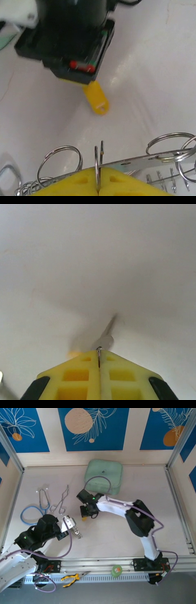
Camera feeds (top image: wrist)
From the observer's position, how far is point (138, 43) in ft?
1.012

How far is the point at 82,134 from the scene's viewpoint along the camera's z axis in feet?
0.944

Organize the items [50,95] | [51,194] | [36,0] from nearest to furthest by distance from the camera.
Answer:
1. [51,194]
2. [36,0]
3. [50,95]

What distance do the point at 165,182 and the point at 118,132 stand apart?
3.00 inches

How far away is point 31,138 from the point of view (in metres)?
0.314

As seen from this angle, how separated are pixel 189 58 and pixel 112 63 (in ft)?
0.323

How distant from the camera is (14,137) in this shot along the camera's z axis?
0.325m

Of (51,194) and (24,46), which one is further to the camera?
(24,46)

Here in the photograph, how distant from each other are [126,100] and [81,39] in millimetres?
127

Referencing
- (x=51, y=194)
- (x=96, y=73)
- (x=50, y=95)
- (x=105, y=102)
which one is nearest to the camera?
(x=51, y=194)

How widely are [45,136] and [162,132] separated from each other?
0.155 m

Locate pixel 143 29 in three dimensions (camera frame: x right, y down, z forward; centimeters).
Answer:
(6.3, -9.6, 31.4)

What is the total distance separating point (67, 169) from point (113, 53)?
16.6cm

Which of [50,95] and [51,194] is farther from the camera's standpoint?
[50,95]

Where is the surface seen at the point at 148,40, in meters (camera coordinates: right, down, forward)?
(0.068, -0.077, 0.304)

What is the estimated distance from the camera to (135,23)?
32.3 cm

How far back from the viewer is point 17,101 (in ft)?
1.145

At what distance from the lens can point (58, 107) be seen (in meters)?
0.317

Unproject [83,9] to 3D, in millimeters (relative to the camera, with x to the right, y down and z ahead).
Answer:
(-10, -62, 158)

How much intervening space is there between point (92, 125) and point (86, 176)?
0.670ft

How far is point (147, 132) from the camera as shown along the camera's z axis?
10.21 inches

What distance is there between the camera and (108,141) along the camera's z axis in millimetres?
272

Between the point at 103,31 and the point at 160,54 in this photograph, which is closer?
the point at 103,31
